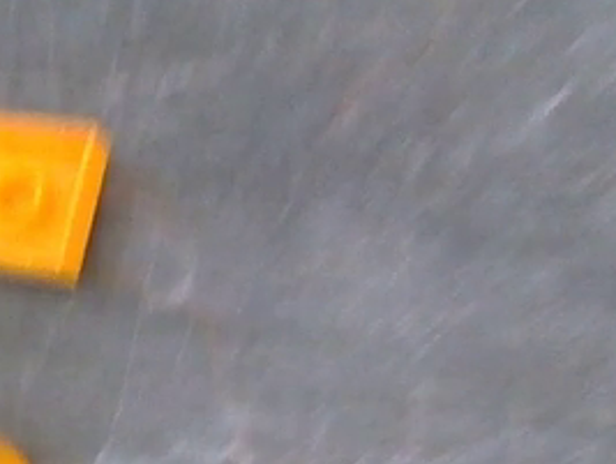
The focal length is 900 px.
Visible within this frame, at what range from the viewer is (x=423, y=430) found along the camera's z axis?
0.180 m

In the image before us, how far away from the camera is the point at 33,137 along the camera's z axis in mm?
203

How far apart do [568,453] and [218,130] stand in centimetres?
10.4

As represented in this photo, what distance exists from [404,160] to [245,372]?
5.8 centimetres

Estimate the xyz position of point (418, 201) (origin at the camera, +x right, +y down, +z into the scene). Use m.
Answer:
(0.024, -0.006, 0.196)

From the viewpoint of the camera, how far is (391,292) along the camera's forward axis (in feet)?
0.626

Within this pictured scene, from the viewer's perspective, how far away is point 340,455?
0.181m

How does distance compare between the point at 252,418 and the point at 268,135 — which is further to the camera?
the point at 268,135

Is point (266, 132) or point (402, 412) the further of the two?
point (266, 132)

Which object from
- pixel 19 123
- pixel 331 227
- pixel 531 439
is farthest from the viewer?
pixel 19 123

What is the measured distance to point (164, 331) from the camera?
196mm

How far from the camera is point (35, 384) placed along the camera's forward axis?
0.647 ft

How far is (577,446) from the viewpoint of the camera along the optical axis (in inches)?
6.85

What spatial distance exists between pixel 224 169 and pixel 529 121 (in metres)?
0.068

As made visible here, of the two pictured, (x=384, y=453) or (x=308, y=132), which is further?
(x=308, y=132)

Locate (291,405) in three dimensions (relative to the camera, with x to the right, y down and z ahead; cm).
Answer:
(-0.3, 3.6, 18.6)

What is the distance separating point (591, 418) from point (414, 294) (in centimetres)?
4.4

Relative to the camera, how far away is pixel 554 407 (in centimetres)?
17.7

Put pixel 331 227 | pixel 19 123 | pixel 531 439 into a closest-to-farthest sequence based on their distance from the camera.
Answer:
1. pixel 531 439
2. pixel 331 227
3. pixel 19 123

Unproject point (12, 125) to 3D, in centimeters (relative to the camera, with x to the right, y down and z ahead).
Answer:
(-6.5, -2.3, 20.4)

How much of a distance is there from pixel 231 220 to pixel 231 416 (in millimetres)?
44

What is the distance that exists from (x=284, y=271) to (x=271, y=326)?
1.3 cm

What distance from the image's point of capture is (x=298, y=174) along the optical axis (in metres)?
0.203
